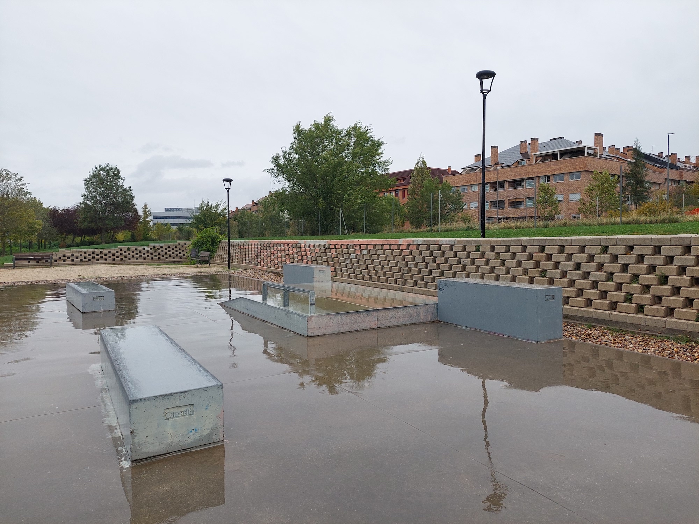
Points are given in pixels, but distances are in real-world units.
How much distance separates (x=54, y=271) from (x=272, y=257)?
37.7 ft

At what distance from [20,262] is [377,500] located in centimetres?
3087

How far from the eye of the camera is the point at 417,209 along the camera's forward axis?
47281mm

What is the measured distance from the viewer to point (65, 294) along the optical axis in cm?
1325

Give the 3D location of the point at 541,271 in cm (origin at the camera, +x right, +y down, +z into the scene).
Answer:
(373, 18, 870)

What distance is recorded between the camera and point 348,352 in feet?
20.0

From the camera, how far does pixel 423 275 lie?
11.7 metres

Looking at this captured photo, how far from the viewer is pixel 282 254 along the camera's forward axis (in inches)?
816

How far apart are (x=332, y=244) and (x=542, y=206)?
3249 cm

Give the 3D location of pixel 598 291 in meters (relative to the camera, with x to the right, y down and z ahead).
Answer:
(4.28, 0.50, 7.68)

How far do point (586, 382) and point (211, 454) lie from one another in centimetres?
387

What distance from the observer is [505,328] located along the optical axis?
7023 mm

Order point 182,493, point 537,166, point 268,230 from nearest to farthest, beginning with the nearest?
point 182,493 < point 268,230 < point 537,166

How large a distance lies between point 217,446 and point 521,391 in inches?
115

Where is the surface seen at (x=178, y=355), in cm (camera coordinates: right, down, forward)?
(-162, 89, 423)

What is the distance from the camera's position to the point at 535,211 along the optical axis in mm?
17094

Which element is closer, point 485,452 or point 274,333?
point 485,452

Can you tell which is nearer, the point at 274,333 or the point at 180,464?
the point at 180,464

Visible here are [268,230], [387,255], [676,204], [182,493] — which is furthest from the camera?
[268,230]

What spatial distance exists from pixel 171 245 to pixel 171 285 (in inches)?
762

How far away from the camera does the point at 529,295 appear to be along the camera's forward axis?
661 cm

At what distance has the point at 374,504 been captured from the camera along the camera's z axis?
8.43 ft

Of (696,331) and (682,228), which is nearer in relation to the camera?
(696,331)
